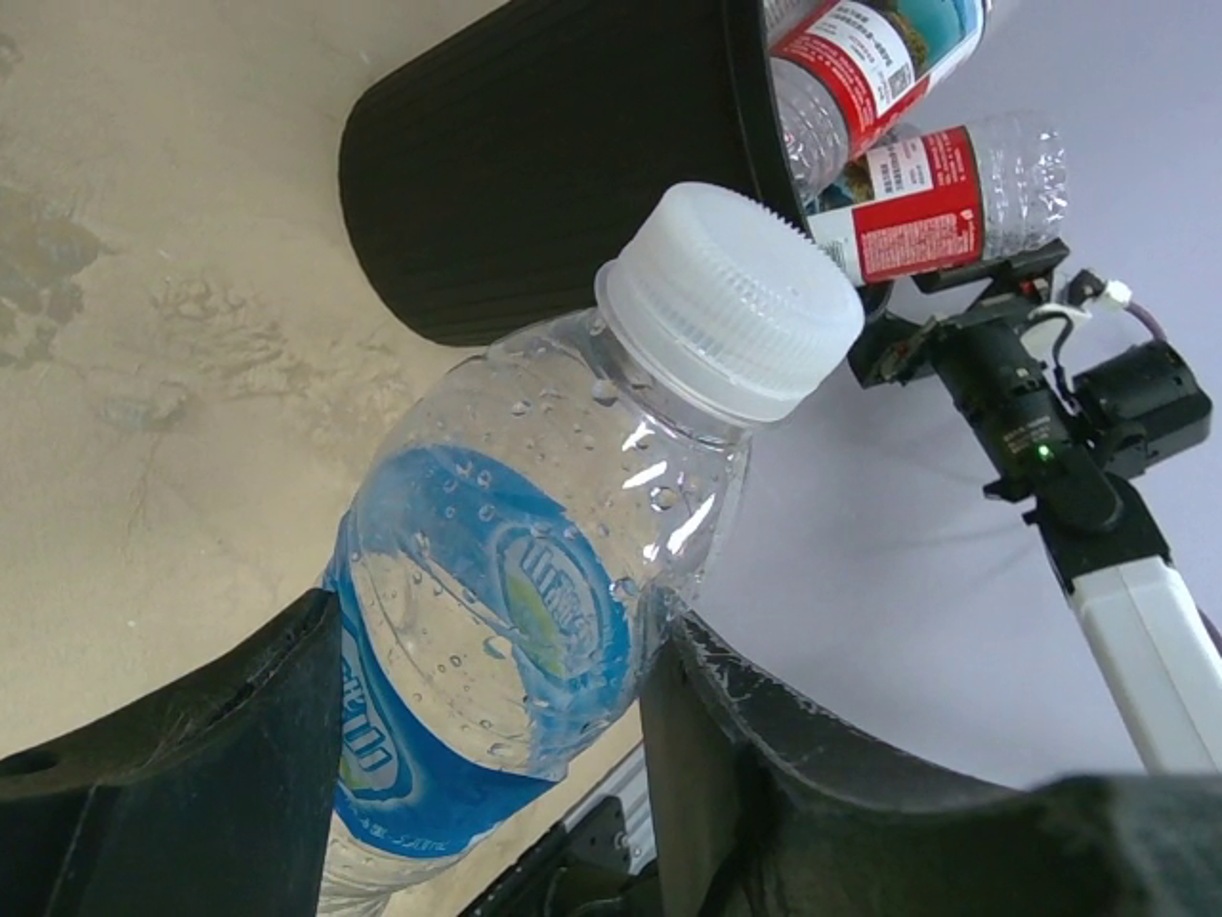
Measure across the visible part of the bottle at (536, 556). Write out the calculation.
Physical size ≈ 4.9 cm
Edge pixels: (378, 459), (661, 633)
Apparent size = sqrt((661 - 378)^2 + (633 - 459)^2) = 332 px
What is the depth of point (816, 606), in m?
0.767
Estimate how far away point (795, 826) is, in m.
0.053
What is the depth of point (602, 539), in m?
0.106
